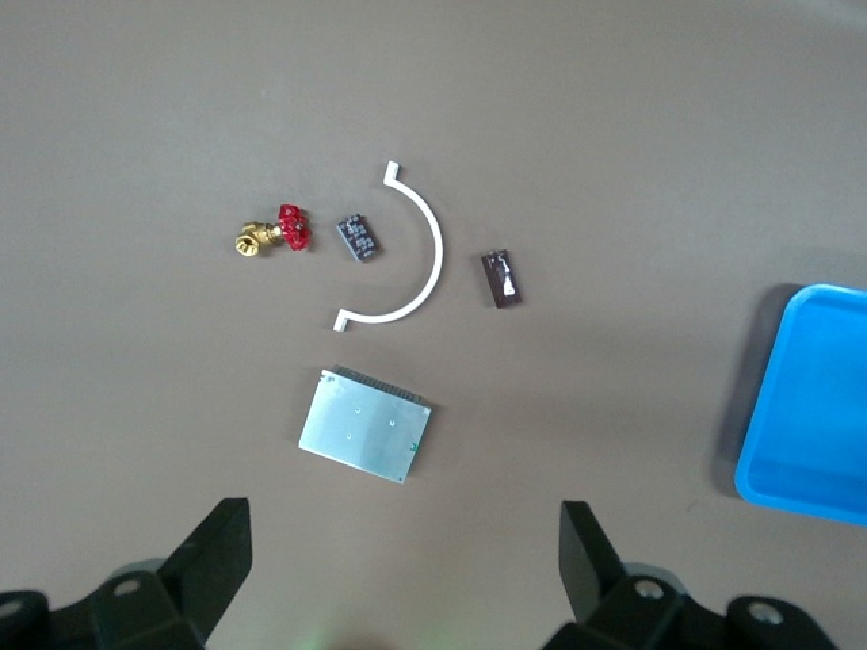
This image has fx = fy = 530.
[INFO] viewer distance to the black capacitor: 58.3 centimeters
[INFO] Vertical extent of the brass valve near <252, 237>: 3.2 centimeters
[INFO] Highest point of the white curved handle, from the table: 2.3 centimeters
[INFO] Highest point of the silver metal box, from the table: 3.7 centimeters
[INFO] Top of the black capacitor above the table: 2.3 centimeters
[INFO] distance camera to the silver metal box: 59.7 centimeters
